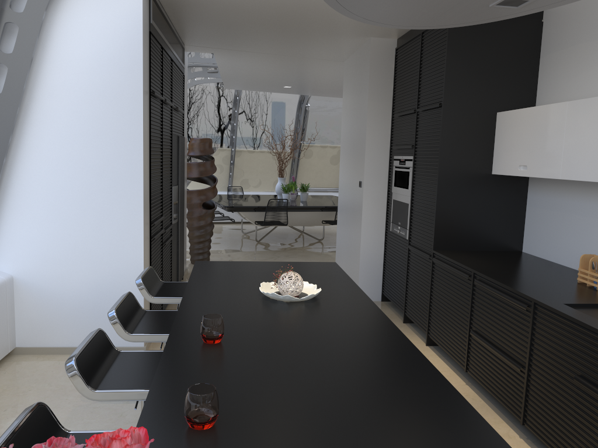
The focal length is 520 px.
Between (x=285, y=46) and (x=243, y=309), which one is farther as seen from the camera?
(x=285, y=46)

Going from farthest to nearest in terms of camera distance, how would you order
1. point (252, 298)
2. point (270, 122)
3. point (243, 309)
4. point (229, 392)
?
point (270, 122)
point (252, 298)
point (243, 309)
point (229, 392)

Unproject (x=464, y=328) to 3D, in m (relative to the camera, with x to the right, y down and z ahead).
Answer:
(1.22, 0.77, 3.83)

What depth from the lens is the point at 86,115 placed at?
387 cm

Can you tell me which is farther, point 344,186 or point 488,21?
point 344,186

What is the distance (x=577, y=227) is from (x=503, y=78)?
54.2 inches

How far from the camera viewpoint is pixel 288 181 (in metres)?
12.8

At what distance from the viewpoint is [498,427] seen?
319 cm

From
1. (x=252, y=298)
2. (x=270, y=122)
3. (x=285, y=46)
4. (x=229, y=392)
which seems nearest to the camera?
(x=229, y=392)

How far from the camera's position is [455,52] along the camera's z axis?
423 cm

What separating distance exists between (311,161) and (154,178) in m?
8.62

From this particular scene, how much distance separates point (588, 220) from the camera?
3.69 m

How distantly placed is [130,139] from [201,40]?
2.53 meters

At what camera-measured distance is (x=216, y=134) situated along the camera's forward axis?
38.9 feet

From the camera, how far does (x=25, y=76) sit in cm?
371

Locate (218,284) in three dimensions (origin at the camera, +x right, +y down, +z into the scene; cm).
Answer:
(-47, 35, 300)

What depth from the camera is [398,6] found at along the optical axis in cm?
112

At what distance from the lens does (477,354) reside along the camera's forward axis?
11.9ft

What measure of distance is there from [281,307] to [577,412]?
1561 millimetres

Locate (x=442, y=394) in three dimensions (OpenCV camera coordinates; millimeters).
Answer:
(469, 557, 1693)

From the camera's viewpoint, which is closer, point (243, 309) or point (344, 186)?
point (243, 309)

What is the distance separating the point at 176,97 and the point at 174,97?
0.09 metres

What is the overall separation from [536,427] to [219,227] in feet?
29.8
